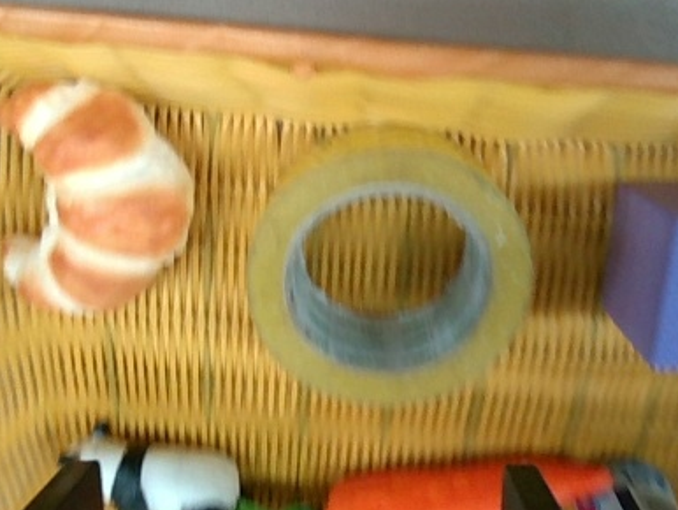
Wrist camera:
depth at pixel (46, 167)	26.6 cm.
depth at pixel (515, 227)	25.6 cm.
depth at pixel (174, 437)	35.0 cm.
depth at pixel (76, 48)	24.3 cm.
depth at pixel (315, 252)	31.6 cm.
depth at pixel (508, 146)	29.8 cm.
